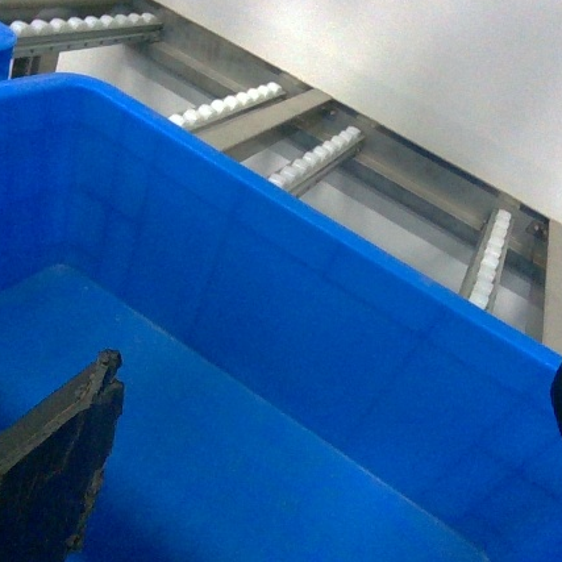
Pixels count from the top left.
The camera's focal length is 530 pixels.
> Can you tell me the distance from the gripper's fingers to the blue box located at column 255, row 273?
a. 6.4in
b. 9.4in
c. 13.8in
b
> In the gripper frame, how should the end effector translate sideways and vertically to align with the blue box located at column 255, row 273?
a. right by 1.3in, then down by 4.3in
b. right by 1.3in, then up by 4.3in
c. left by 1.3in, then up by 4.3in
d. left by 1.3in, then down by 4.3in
d
